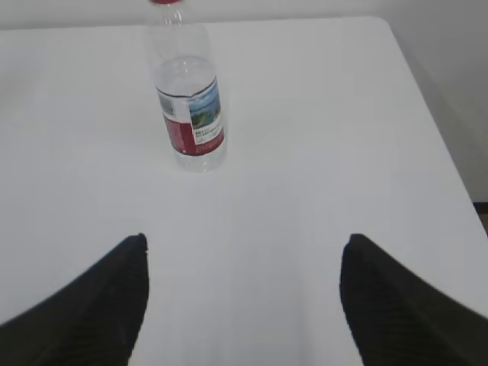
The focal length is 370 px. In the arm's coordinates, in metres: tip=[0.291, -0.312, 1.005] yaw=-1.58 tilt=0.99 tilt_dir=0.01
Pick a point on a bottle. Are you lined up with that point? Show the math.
Bottle: at (184, 74)
Where the gripper would land if lowered straight down: (244, 346)
Gap right in the image ≈ -0.050 m
Gap up in the image ≈ 0.208 m
Image right, in the arm's axes = (cos(yaw), sin(yaw)) = (cos(-1.58), sin(-1.58)) = (-0.009, -1.000)
Image up, in the arm's axes = (-sin(yaw), cos(yaw)) = (1.000, -0.009)
Move = gap right × image right + gap up × image up = -0.050 × (-0.009, -1.000) + 0.208 × (1.000, -0.009) = (0.208, 0.048) m
New position = tip + move = (0.291, -0.312) + (0.208, 0.048) = (0.499, -0.264) m
Length of the move = √(0.208² + 0.048²) = 0.213 m
Lined up (within 0.02 m)? 0.213 ≥ 0.02, so no
